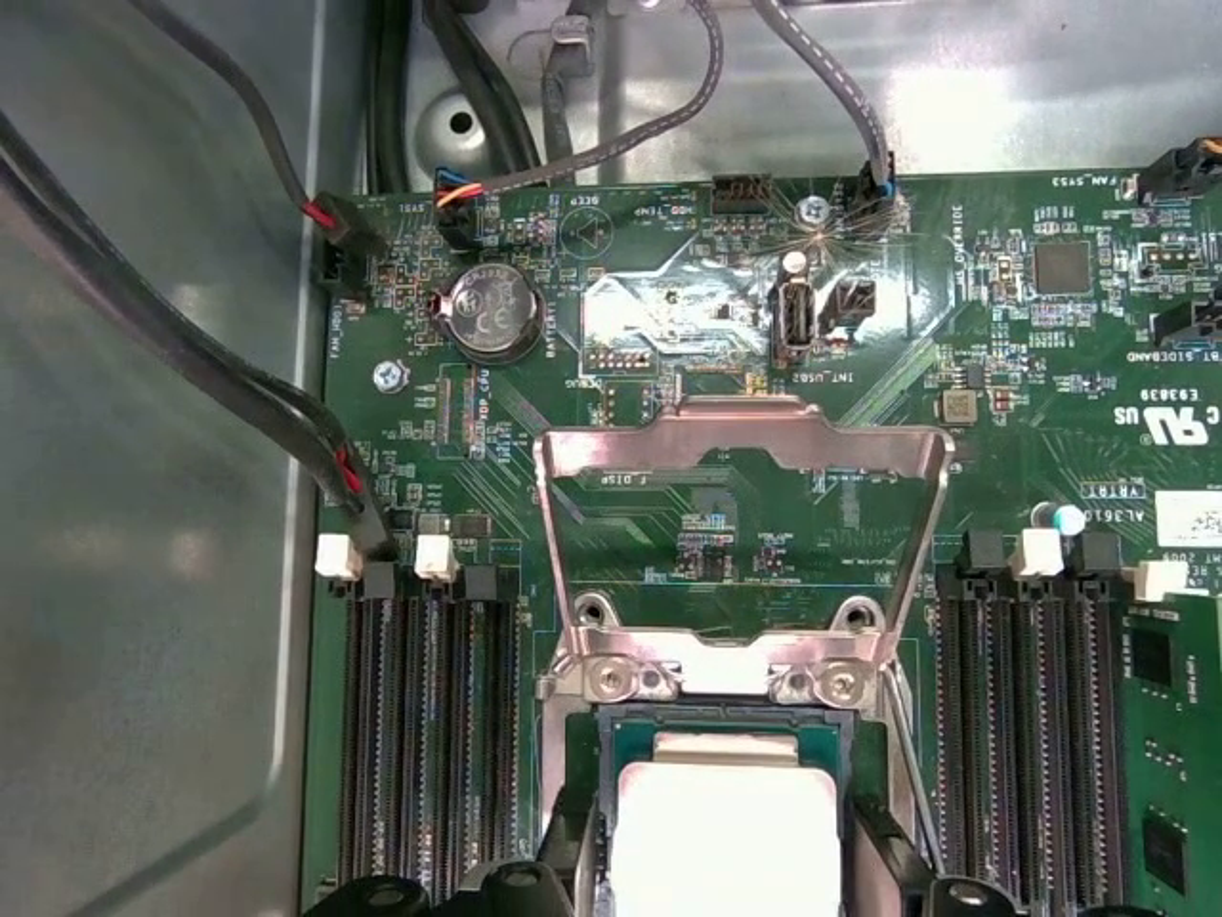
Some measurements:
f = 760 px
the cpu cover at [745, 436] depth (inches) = 4.5
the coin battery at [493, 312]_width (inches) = 0.8
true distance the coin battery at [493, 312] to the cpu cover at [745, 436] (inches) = 3.0
